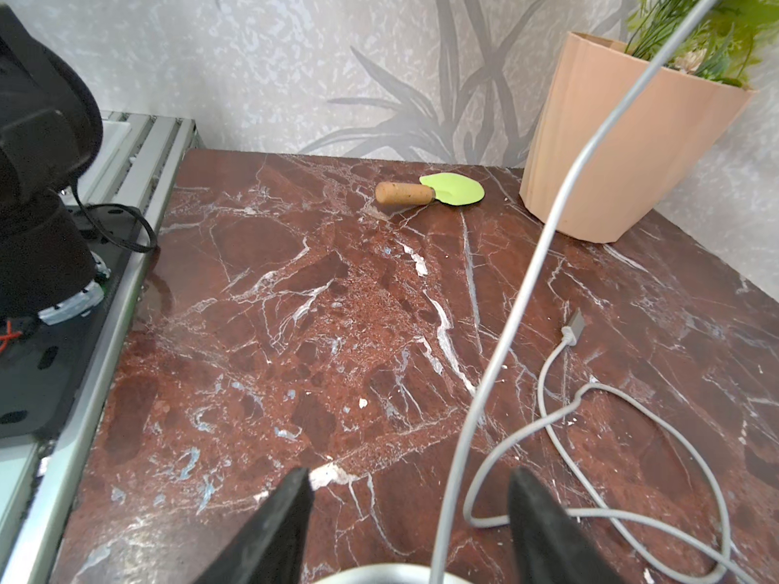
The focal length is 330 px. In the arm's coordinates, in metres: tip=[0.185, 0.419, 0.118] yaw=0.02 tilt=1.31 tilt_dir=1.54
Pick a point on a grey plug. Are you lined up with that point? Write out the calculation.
Grey plug: pixel (574, 324)
Spot straight below the gripper: (363, 570)
Gap right in the picture ≈ 0.179 m
Gap up in the picture ≈ 0.170 m
Picture right, in the arm's axes = (cos(yaw), sin(yaw)) = (cos(0.02), sin(0.02)) = (1.000, 0.020)
Picture up, in the arm's axes = (-sin(yaw), cos(yaw)) = (-0.020, 1.000)
Move = gap right × picture right + gap up × picture up = 0.179 × (1.000, 0.020) + 0.170 × (-0.020, 1.000) = (0.176, 0.174) m
Target = tip + move = (0.185, 0.419) + (0.176, 0.174) = (0.361, 0.593) m
Length of the move = √(0.176² + 0.174²) = 0.247 m
Lined up (within 0.02 m)? 0.247 ≥ 0.02, so no
